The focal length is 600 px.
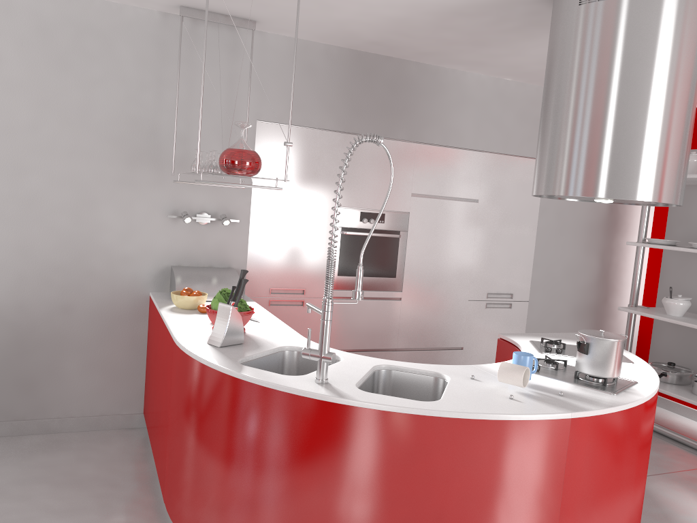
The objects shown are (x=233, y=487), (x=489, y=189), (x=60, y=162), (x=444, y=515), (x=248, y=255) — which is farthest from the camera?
(x=489, y=189)

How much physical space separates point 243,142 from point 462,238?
88.4 inches

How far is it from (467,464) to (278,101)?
277 centimetres

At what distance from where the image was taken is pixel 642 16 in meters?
2.41

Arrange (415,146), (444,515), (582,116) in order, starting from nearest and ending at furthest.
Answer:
(444,515) → (582,116) → (415,146)

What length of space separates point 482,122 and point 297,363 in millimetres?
2758

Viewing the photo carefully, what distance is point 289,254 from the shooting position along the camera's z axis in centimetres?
416

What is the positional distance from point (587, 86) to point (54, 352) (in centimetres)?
326

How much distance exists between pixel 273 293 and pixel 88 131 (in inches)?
60.5

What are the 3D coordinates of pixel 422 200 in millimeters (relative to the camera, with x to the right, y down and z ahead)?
(552, -455, 4510)

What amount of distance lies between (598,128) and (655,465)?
8.53 feet

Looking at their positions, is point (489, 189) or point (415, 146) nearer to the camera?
point (415, 146)

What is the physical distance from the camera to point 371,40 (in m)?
3.90

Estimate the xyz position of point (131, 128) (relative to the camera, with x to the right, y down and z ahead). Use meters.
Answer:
(-1.32, -0.81, 3.67)

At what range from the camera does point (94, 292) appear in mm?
3693

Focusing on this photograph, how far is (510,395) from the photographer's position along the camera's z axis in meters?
2.21

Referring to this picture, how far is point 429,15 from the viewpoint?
130 inches

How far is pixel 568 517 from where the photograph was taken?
7.10 ft

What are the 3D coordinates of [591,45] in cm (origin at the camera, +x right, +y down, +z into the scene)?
(101, -90, 251)

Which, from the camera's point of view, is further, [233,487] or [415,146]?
[415,146]

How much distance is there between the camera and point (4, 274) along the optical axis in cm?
349

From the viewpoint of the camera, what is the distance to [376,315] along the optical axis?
4.48 metres

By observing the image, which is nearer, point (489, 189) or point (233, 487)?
point (233, 487)
